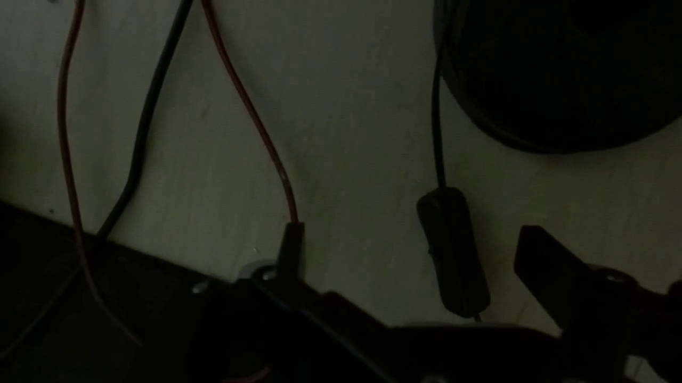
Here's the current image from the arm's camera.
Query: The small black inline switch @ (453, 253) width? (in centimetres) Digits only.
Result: 2.0
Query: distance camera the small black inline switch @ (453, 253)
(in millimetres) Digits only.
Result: 167
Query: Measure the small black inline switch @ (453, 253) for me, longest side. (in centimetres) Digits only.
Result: 5.8
